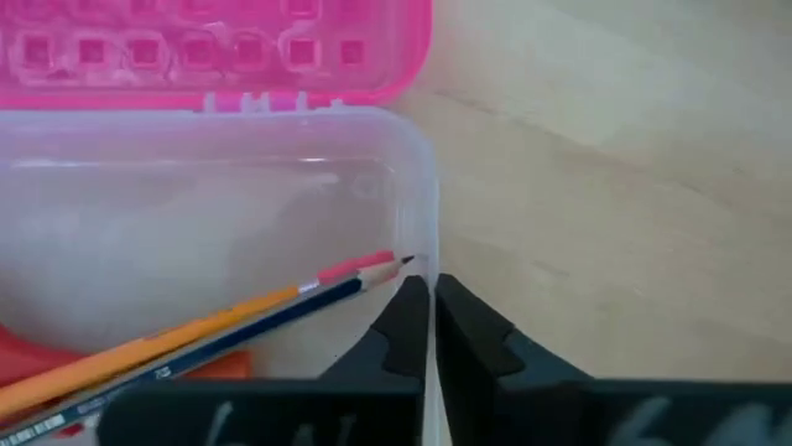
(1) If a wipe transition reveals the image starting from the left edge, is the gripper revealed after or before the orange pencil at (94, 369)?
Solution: after
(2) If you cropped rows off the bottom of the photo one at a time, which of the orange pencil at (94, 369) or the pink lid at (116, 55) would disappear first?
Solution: the orange pencil
